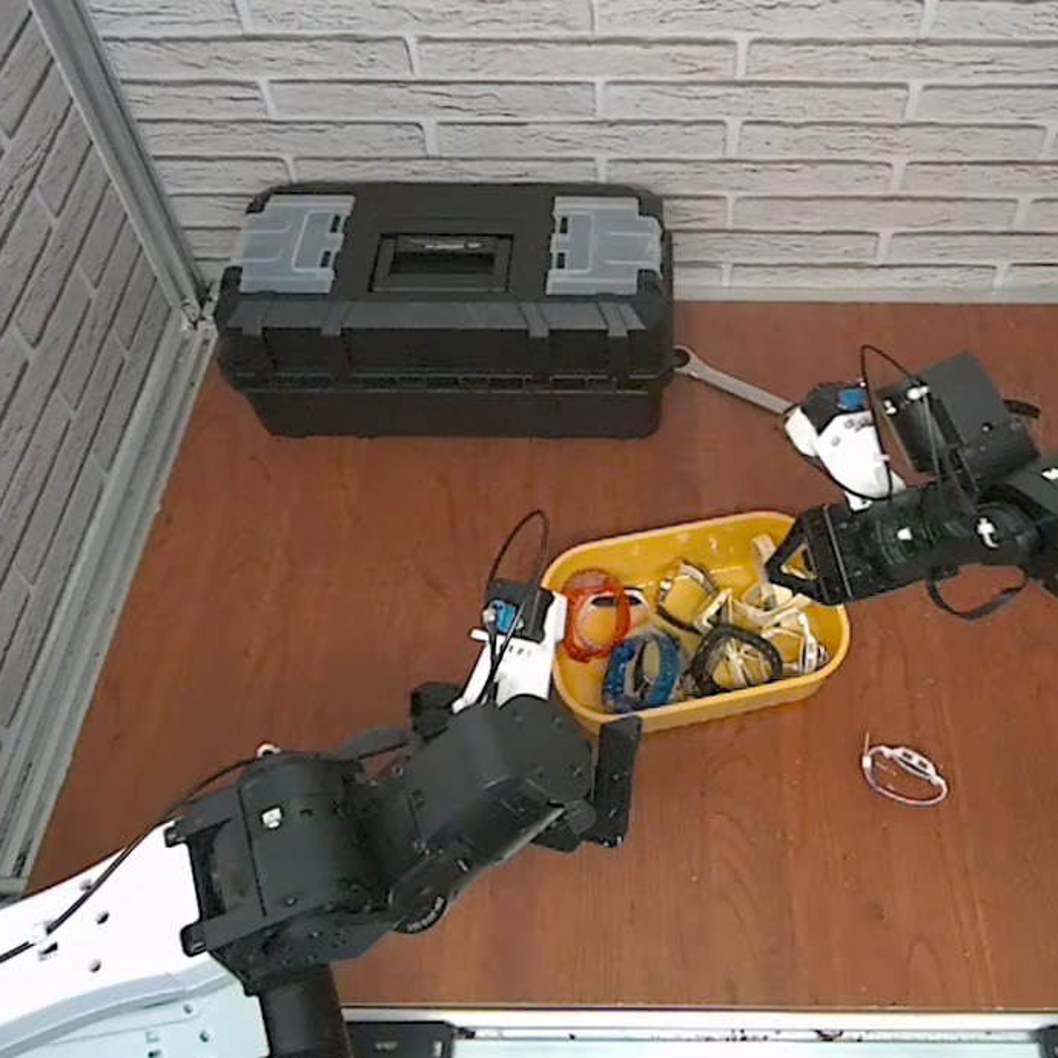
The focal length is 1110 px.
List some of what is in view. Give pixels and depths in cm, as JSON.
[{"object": "black grey toolbox", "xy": [467, 309], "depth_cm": 97.8}]
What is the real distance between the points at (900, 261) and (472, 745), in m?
0.878
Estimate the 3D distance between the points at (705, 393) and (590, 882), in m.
0.491
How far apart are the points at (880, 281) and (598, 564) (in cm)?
51.2
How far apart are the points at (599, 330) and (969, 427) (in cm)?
41.0
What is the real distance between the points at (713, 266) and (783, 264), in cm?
8.0
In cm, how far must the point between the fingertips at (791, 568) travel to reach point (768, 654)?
10.9
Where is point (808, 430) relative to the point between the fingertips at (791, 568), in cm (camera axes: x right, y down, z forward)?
0.6, -10.4, -5.1
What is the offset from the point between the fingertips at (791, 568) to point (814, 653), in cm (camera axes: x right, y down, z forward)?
2.9, 8.2, 8.9
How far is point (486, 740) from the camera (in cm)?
49.9
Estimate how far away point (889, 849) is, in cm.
85.5
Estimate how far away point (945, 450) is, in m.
0.647
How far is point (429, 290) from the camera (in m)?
1.022
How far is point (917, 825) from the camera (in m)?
0.875
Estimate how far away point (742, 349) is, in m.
1.194
